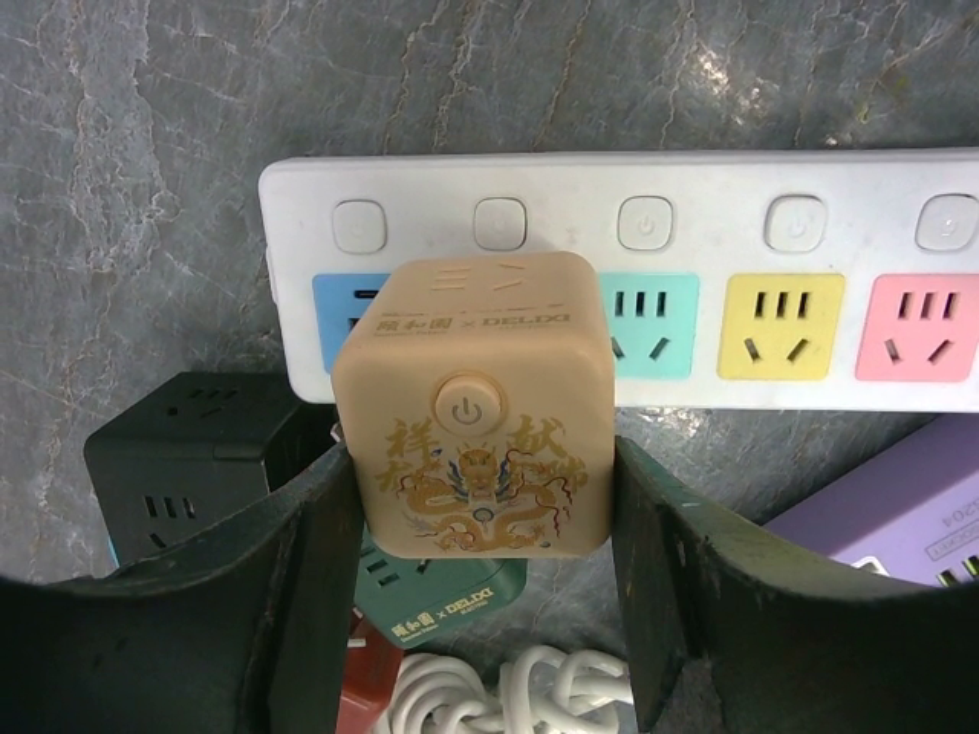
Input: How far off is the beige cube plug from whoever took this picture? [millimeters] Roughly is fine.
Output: 115 mm
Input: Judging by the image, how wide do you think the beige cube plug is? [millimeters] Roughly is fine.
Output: 55 mm
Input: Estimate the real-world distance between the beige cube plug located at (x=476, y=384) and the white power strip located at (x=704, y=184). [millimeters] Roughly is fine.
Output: 97 mm
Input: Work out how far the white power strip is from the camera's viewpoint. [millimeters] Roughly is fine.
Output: 166 mm
